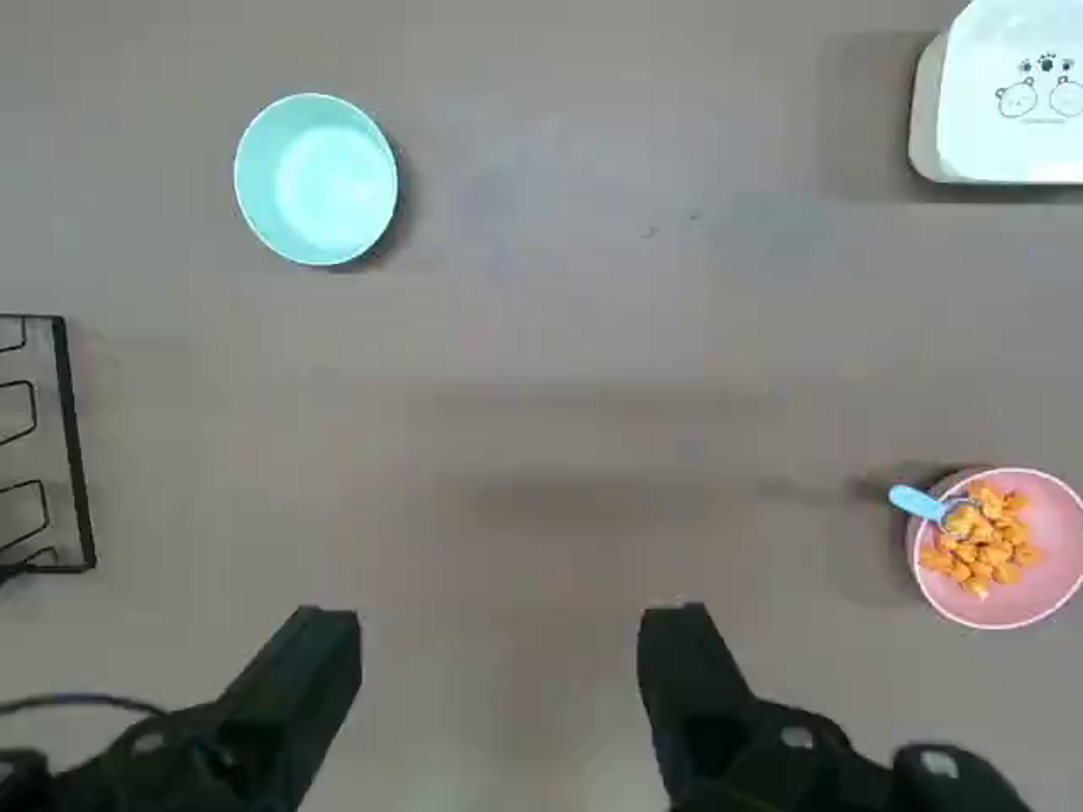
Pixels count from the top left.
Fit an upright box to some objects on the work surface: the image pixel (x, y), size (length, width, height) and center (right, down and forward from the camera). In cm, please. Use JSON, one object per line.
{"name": "turquoise bowl", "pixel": [315, 178], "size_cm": [11.5, 11.4, 3.5], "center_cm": [-17.0, -17.0, 50.0]}

